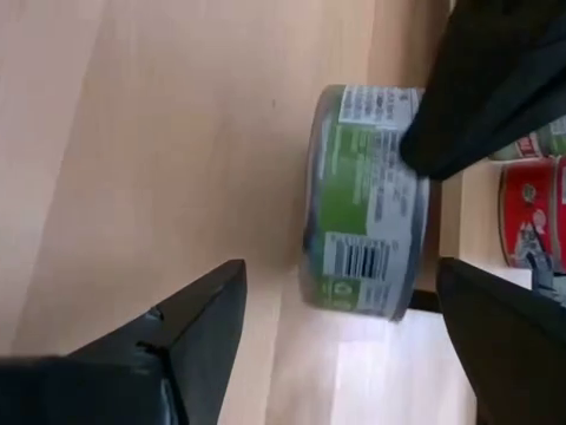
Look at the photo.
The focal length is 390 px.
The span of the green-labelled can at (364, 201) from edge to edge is 3.6 centimetres.
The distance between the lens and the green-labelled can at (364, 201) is 11.4 centimetres.
